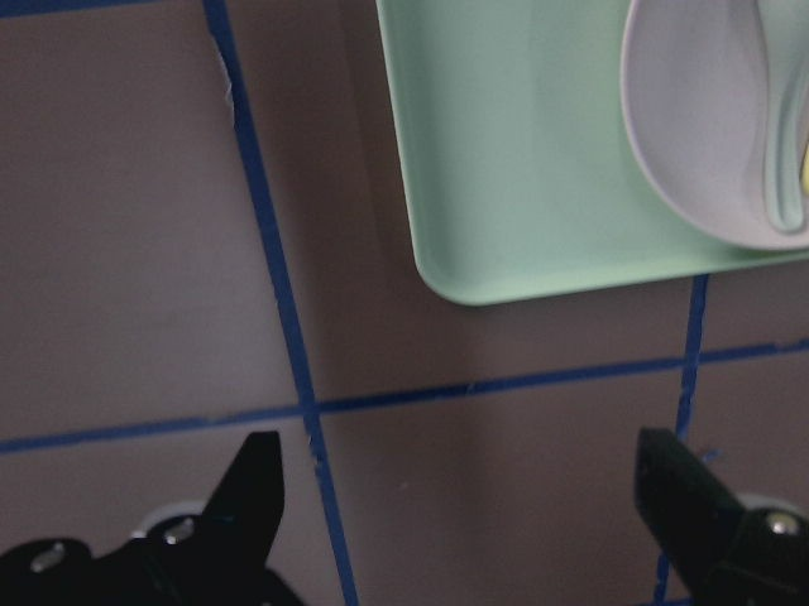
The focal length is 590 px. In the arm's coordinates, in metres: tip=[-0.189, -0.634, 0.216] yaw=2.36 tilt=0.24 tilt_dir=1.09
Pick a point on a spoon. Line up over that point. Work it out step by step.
Spoon: pixel (788, 66)
Where the gripper would land: (419, 243)
Gap right in the picture ≈ 0.181 m
Gap up in the picture ≈ 0.082 m
Picture right, in the arm's axes = (cos(yaw), sin(yaw)) = (cos(2.36), sin(2.36)) = (-0.710, 0.704)
Picture up, in the arm's axes = (-sin(yaw), cos(yaw)) = (-0.704, -0.710)
Move = gap right × picture right + gap up × picture up = 0.181 × (-0.710, 0.704) + 0.082 × (-0.704, -0.710) = (-0.186, 0.069) m
Goal = tip + move = (-0.189, -0.634) + (-0.186, 0.069) = (-0.375, -0.565) m
Length of the move = √((-0.186)² + 0.069²) = 0.198 m
Lined up before the move (within 0.02 m)? 0.198 ≥ 0.02, so no
